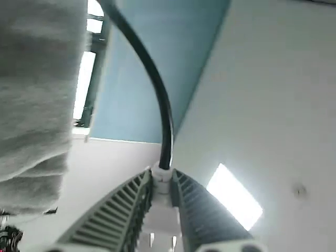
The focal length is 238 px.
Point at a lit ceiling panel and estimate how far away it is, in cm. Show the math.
Pixel: (233, 195)
Opposite edges: (213, 174), (258, 220)
Size in the image = √((258 − 213)² + (220 − 174)²) = 64 px
Actual size ≈ 25.0 cm
Depth = focal length × actual size ÷ size in the image = 238 × 25.0 ÷ 64 = 93.0 cm
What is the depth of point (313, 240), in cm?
61.3
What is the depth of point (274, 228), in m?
0.71
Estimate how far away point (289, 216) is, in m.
0.68
